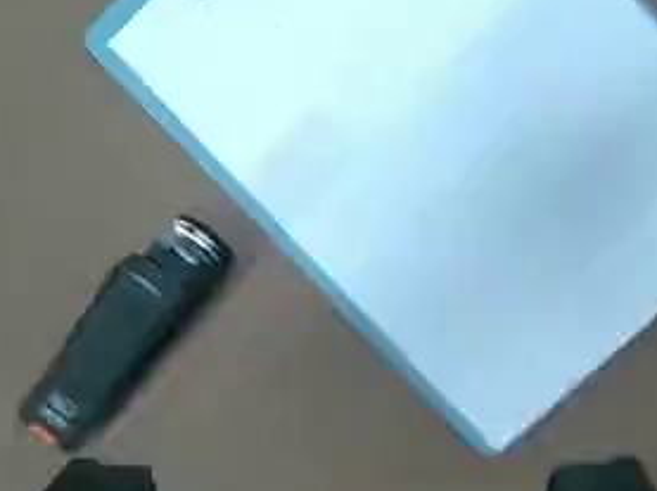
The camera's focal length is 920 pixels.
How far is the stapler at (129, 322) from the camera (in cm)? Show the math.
Real size ≈ 13.1 cm
Edge pixels: (35, 436), (209, 228)
Size in the image = √((209 − 35)² + (436 − 228)²) = 271 px
Depth = focal length × real size / size in the image = 920 × 13.1 / 271 = 44.5 cm
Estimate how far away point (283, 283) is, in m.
0.484
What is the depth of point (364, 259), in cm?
48.0
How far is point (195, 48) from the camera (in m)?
0.466
